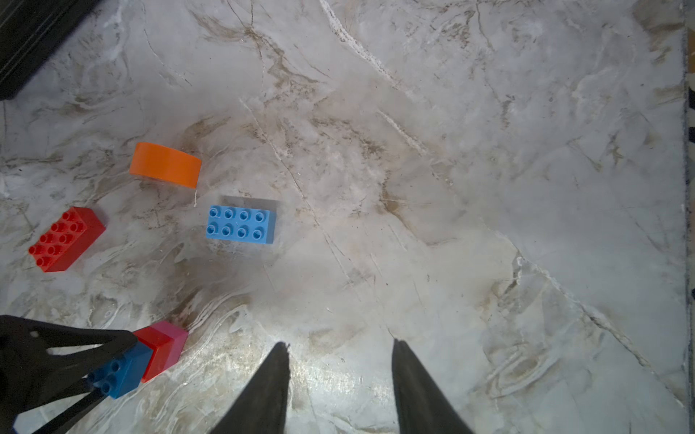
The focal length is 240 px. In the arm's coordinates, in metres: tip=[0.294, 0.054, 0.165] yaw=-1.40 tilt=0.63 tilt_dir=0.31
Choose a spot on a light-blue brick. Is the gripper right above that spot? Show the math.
Light-blue brick: pixel (241, 225)
Where the gripper would land: (359, 295)
Error right in the image ≈ -0.117 m
Error up in the image ≈ 0.064 m
Image right, in the arm's axes = (cos(yaw), sin(yaw)) = (cos(-1.40), sin(-1.40)) = (0.170, -0.985)
Image up, in the arm's axes = (-sin(yaw), cos(yaw)) = (0.985, 0.170)
Move = error right × image right + error up × image up = -0.117 × (0.170, -0.985) + 0.064 × (0.985, 0.170) = (0.043, 0.126) m
Goal = tip + move = (0.294, 0.054) + (0.043, 0.126) = (0.337, 0.180) m
Distance to move = √(0.043² + 0.126²) = 0.133 m
Lined up (within 0.02 m)? 0.133 ≥ 0.02, so no
